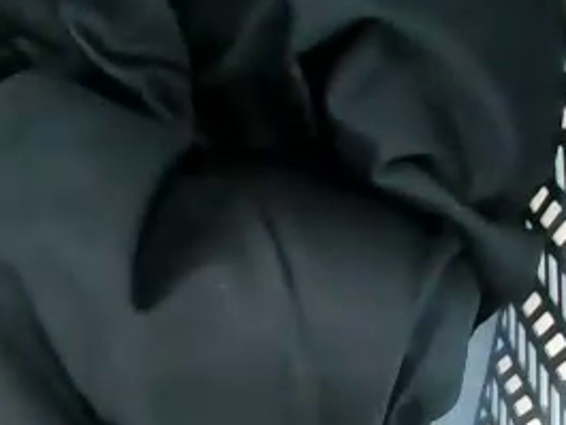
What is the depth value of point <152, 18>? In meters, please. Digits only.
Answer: 0.193
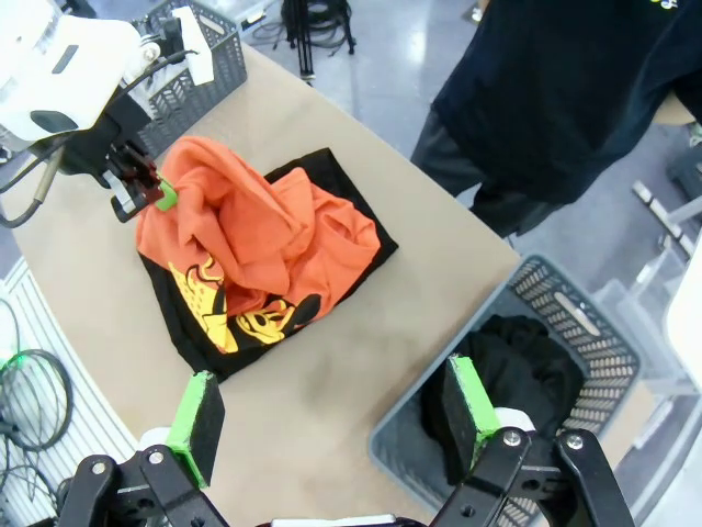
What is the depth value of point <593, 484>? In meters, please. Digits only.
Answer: 0.070
